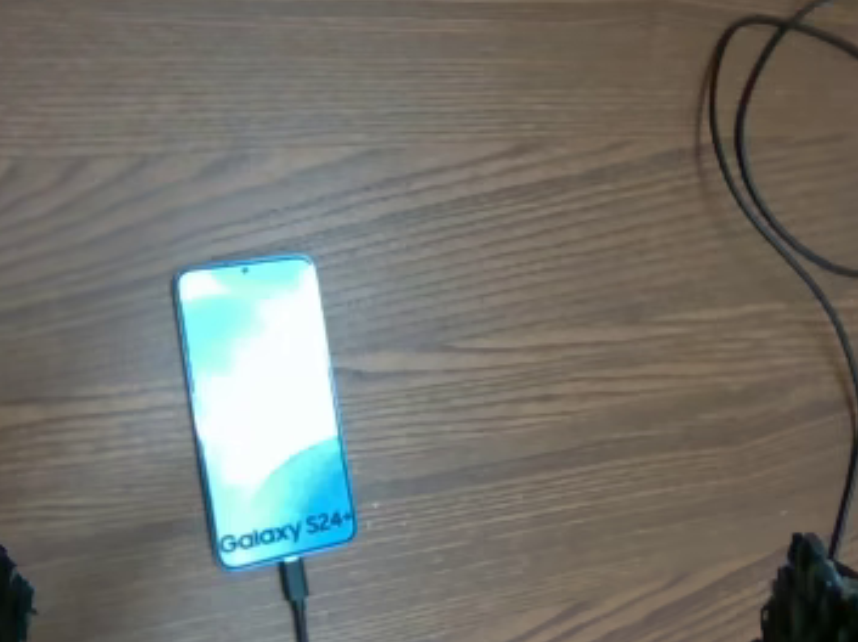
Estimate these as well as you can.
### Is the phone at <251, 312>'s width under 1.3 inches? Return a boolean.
False

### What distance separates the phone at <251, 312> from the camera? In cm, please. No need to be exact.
42 centimetres.

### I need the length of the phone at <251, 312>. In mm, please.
157 millimetres.

